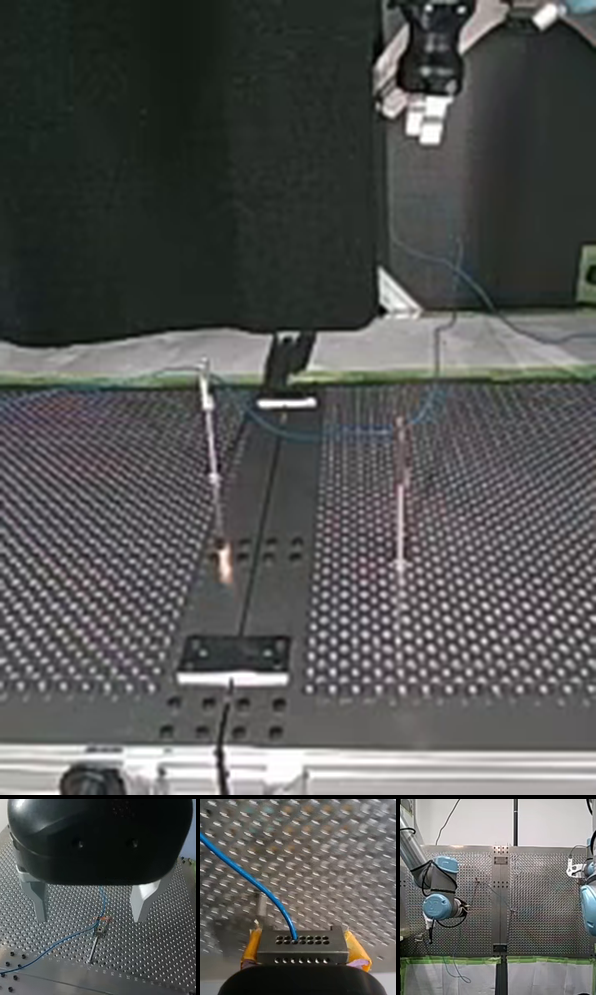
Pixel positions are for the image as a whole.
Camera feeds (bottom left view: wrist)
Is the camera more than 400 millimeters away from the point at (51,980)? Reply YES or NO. YES.
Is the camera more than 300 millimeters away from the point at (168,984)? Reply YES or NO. YES.
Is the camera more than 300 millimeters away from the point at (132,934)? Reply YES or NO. YES.
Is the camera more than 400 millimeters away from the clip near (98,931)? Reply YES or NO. YES.
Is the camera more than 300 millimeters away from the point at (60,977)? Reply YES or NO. YES.
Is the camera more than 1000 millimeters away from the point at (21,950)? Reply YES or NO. NO.
